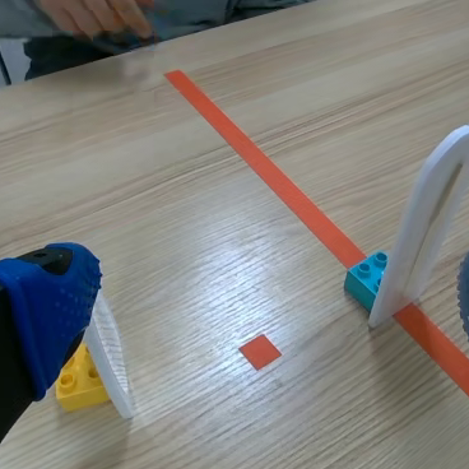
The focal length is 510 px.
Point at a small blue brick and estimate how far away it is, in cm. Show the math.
Position in the image: (366, 279)
Edges: (356, 299), (372, 253)
Size in the image = sqrt((372 - 356)**2 + (299 - 253)**2) = 49 px
Physical size ~ 3.4 cm
Distance = focal length * physical size / size in the image = 510 * 3.4 / 49 = 35.4 cm
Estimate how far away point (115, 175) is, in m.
0.43
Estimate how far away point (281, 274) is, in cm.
36.1
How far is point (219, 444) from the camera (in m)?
0.28
